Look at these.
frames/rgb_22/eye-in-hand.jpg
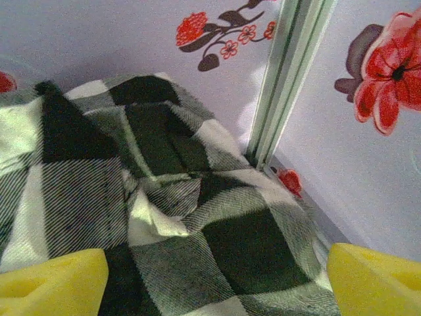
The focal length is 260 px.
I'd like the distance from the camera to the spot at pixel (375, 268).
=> around 7.0cm
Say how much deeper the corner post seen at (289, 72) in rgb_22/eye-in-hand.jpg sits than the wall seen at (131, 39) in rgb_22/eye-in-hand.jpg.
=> around 9.9cm
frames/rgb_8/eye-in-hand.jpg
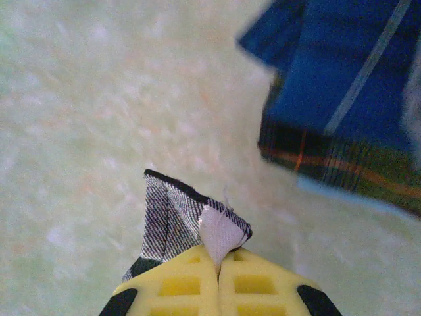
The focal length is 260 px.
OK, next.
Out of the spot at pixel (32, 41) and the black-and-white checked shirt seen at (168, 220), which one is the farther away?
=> the spot at pixel (32, 41)
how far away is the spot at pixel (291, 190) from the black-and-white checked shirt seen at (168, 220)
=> around 13.6cm
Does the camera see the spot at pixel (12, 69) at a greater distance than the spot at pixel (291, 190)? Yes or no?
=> yes
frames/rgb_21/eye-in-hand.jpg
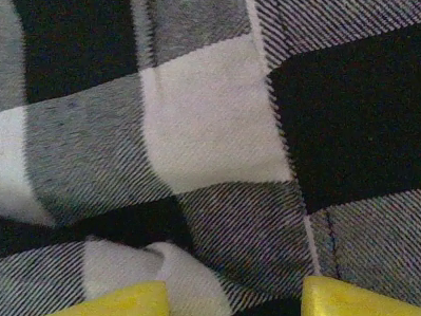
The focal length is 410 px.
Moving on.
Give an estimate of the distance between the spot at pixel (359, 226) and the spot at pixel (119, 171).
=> around 6.5cm
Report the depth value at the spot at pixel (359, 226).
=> around 10.4cm
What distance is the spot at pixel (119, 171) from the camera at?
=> around 11.5cm
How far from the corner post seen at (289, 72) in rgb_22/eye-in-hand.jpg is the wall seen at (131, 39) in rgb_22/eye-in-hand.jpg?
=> around 17.7cm
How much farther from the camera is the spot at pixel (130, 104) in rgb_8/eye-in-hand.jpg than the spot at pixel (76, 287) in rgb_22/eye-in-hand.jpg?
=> 18.5cm
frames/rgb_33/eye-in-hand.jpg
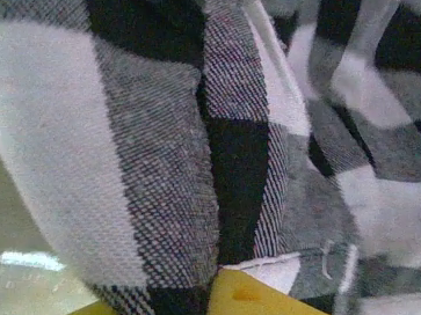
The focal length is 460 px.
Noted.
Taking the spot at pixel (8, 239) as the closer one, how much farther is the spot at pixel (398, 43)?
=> around 7.7cm
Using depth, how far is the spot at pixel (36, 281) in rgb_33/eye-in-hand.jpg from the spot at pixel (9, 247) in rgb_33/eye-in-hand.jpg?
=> around 2.2cm
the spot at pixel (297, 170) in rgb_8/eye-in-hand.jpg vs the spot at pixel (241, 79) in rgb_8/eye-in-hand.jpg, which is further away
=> the spot at pixel (241, 79) in rgb_8/eye-in-hand.jpg
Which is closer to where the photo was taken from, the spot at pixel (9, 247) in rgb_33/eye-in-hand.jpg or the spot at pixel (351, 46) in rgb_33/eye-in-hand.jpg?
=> the spot at pixel (9, 247) in rgb_33/eye-in-hand.jpg
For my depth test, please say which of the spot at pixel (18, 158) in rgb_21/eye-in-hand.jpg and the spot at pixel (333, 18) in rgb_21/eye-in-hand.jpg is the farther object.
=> the spot at pixel (18, 158) in rgb_21/eye-in-hand.jpg
